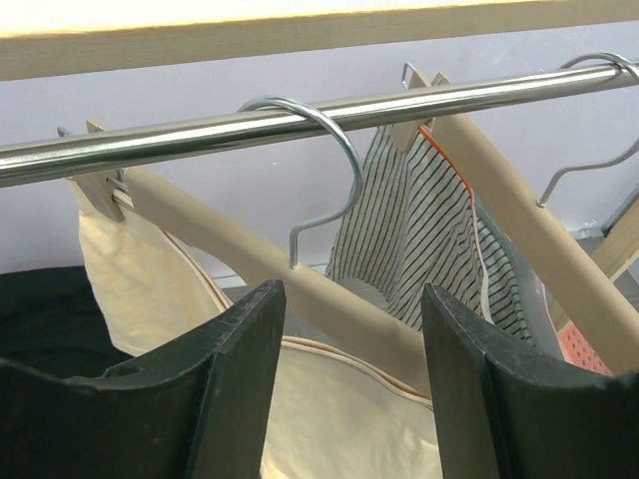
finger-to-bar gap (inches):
3.9
